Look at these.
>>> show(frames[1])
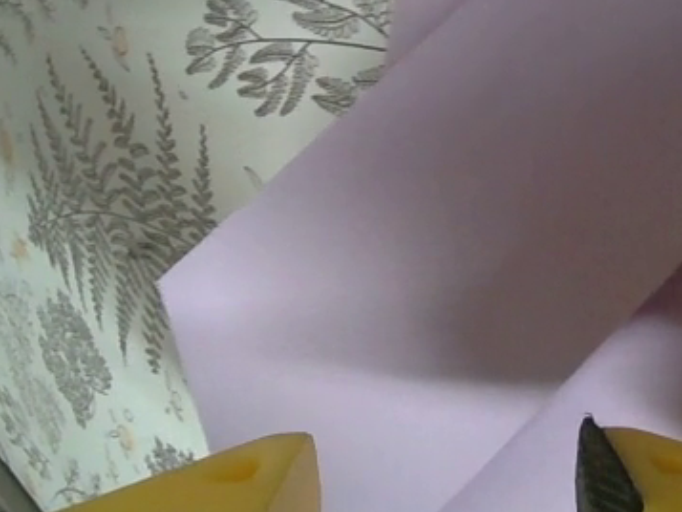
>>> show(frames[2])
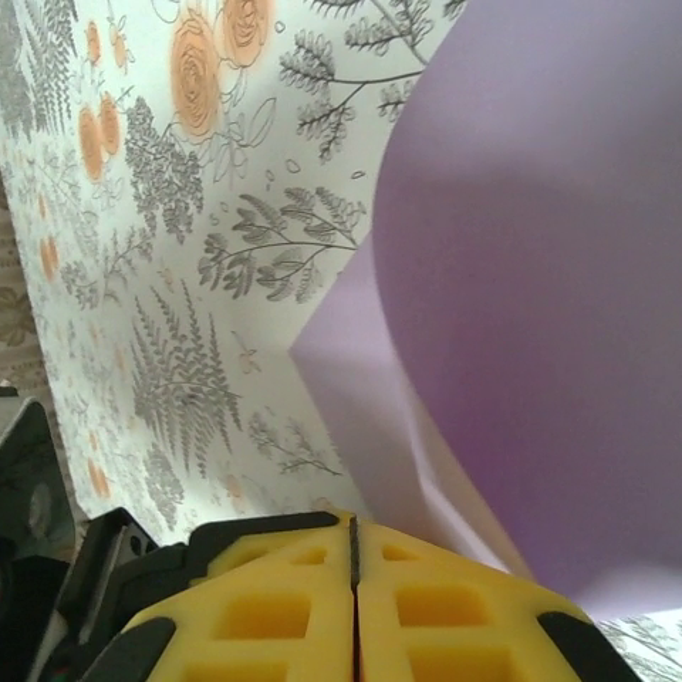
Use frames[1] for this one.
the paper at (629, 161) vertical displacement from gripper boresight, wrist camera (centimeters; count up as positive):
3.6
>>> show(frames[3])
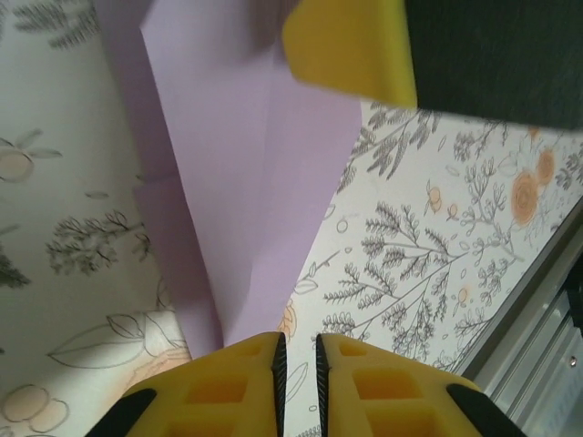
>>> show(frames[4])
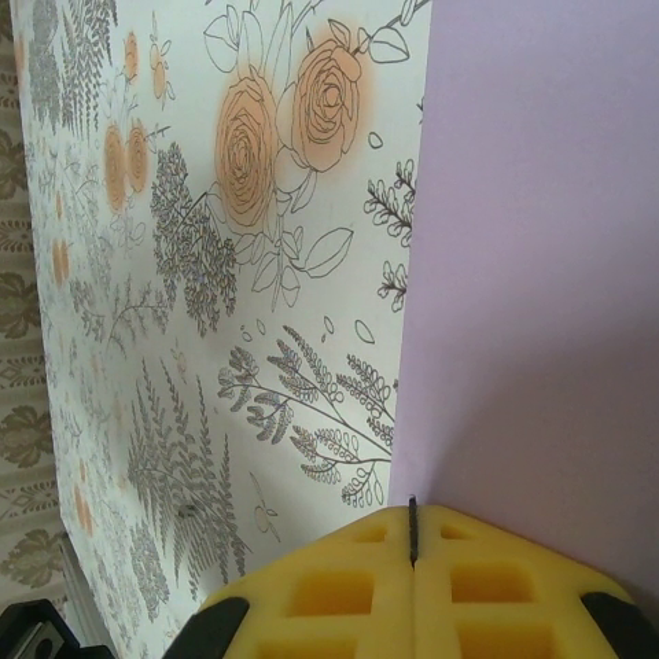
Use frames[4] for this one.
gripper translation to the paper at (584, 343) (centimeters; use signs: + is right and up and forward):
(2.2, 4.0, -0.7)
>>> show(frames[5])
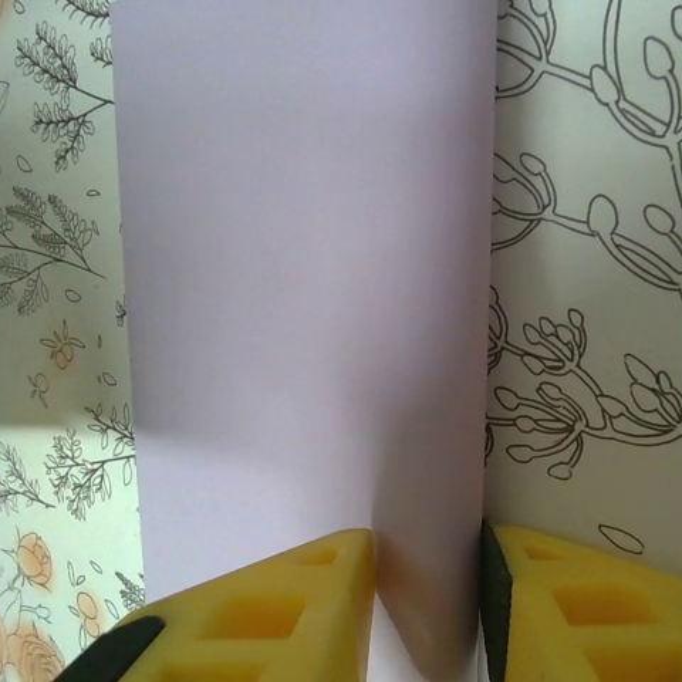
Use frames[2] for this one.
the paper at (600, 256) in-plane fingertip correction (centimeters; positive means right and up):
(4.2, 4.5)
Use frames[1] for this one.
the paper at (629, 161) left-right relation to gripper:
right
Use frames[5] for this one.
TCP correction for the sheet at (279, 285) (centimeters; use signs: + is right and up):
(-2.8, 3.7)
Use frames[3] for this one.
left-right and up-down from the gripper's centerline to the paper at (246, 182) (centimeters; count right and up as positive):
(-2.0, 2.6)
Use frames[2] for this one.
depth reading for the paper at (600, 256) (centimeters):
9.4
